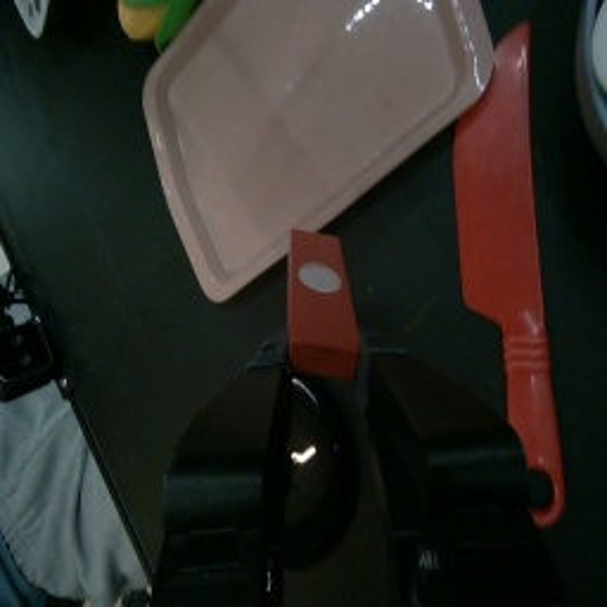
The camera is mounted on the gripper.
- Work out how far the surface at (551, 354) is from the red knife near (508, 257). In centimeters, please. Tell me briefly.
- The distance is about 4.6 cm.
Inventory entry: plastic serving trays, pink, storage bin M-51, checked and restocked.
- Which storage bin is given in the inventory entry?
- Bin M-51
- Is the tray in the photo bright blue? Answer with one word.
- No
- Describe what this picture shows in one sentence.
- A black gripper holds a small red block above a dark surface, with a pale pink tray and a red plastic knife nearby.
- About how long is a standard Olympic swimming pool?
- A standard Olympic swimming pool is 50 metres long.
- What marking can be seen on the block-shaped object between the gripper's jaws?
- It has a pale oval spot on it.
